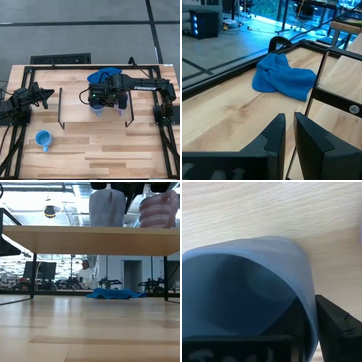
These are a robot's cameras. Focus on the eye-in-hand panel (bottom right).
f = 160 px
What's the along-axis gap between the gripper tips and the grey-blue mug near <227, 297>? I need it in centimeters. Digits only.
2.9
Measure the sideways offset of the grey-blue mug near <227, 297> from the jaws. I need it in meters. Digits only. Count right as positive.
-0.068
